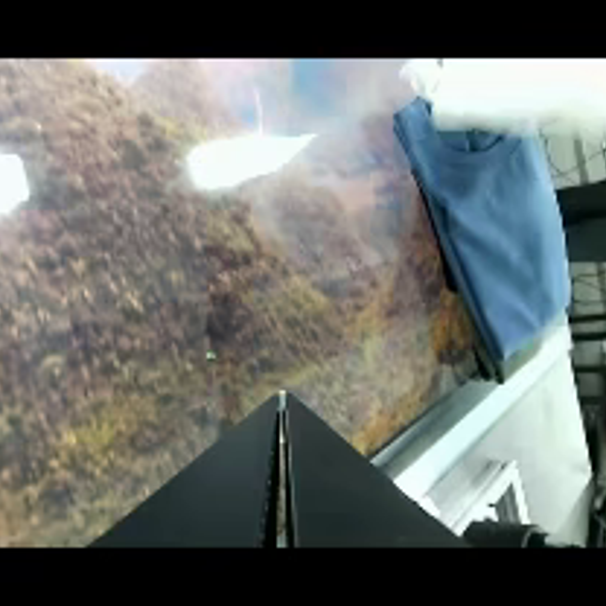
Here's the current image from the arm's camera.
What's the distance to the spot at (514, 179) from the camera position (metres)?
=> roughly 0.847 meters
What's the spatial distance between the spot at (77, 120) and the spot at (493, 403) (metres)?
=> roughly 0.678 meters
Tell me how far into the scene the spot at (560, 272) sits, measured from the camera. (in metres)
=> roughly 0.898 meters
Which has more distance from the camera: the spot at (458, 252) or the spot at (560, 502)?
=> the spot at (560, 502)
